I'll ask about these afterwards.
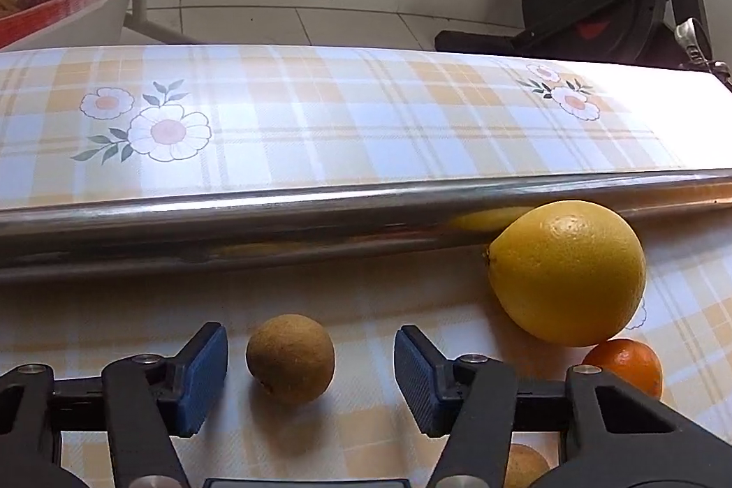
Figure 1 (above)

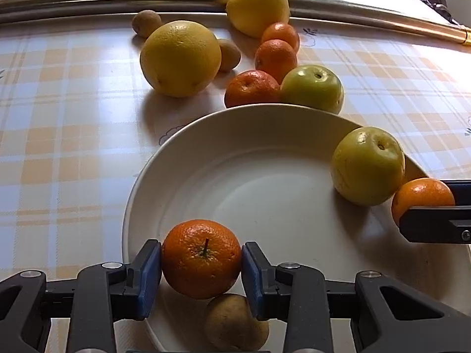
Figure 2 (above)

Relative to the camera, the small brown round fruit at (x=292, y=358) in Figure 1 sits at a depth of 0.152 metres.
